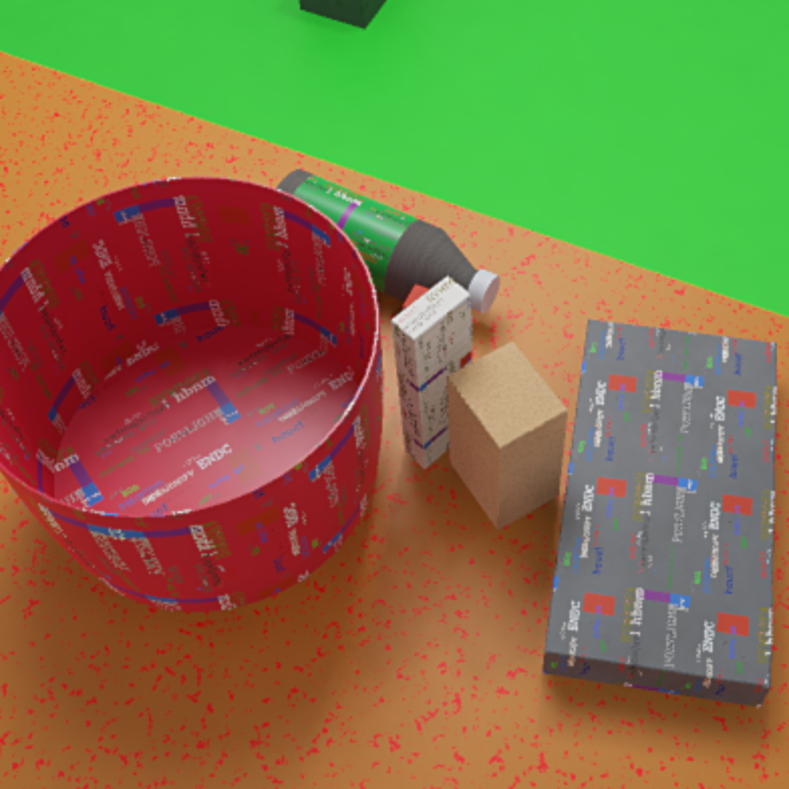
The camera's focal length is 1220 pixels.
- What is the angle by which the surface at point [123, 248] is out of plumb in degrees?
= 2
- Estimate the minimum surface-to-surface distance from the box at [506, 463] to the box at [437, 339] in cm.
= 1
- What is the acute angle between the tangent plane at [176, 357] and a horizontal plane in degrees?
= 0
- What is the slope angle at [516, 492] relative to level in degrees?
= 90
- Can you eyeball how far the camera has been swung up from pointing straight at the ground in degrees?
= 32
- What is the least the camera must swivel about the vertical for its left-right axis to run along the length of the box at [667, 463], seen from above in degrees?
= 79
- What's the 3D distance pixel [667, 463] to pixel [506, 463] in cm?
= 12
